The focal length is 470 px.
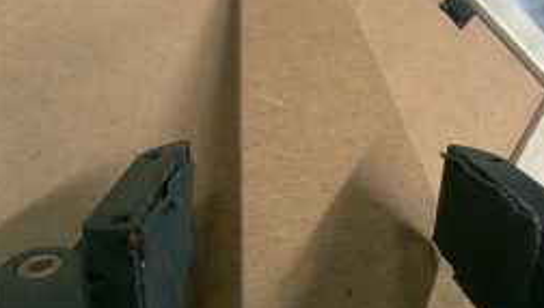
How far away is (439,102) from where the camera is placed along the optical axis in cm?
17.9

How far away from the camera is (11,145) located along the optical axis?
11.4 centimetres

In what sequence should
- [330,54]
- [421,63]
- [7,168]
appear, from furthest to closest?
1. [421,63]
2. [330,54]
3. [7,168]

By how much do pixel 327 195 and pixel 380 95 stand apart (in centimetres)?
4.7

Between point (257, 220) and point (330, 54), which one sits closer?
point (257, 220)

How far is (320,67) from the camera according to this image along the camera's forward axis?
0.13 metres

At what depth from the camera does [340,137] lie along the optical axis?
0.10m

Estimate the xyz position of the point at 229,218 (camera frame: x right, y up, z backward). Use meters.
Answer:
(-0.008, -0.012, -0.089)

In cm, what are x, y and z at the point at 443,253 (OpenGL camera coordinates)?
(3.4, -2.0, -9.3)

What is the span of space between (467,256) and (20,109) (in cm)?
10.9

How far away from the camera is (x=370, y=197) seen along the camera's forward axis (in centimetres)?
9.7

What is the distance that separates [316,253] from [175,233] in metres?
0.03

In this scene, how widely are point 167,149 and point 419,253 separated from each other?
0.05 meters

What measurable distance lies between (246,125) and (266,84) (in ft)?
0.05

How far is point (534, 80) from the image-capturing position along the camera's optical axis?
0.689 feet

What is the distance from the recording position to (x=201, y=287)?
8.9 centimetres

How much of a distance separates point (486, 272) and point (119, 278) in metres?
0.06

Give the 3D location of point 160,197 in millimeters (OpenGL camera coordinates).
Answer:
(-19, -7, -79)

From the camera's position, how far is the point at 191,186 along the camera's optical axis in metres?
0.09

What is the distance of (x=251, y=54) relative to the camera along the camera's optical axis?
0.381ft

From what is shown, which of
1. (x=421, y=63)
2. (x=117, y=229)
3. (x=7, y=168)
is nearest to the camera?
(x=117, y=229)

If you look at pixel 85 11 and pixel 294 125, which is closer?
pixel 294 125

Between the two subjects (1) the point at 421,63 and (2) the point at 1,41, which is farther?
(1) the point at 421,63
